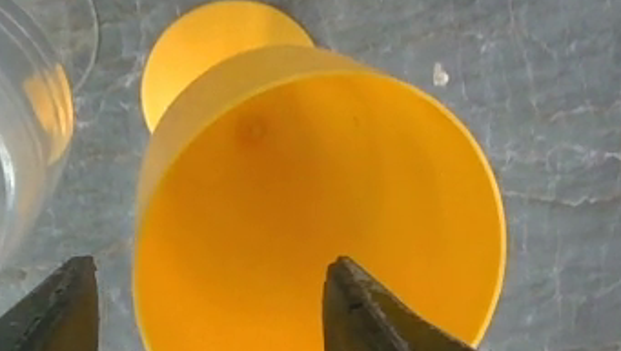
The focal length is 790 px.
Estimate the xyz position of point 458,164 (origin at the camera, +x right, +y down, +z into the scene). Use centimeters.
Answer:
(3.1, -0.2, 17.4)

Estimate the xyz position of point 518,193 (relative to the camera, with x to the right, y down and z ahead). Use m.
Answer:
(0.090, 0.008, 0.360)

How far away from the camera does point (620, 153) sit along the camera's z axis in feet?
1.19

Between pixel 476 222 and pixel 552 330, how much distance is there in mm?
234

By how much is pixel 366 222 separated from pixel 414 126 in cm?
3.7

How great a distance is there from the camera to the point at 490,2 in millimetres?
328

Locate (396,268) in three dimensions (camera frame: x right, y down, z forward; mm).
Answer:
(21, 23, 199)

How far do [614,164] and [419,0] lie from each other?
0.12 m

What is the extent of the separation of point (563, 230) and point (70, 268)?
28.5 centimetres

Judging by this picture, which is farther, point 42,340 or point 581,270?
point 581,270

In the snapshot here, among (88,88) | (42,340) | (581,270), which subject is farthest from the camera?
(581,270)

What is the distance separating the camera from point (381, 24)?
1.055 feet

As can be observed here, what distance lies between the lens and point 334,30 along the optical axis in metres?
0.32

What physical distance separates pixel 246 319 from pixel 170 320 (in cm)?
2.8

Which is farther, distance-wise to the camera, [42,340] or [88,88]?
[88,88]

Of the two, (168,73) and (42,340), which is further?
(168,73)

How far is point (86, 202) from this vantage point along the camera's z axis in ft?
1.05

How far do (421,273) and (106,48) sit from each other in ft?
0.55

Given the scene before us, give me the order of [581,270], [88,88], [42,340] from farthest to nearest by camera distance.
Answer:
[581,270]
[88,88]
[42,340]

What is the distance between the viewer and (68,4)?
29.3cm

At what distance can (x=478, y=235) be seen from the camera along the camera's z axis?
0.18 m

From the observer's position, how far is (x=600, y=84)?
1.150 ft

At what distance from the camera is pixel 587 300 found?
1.271ft
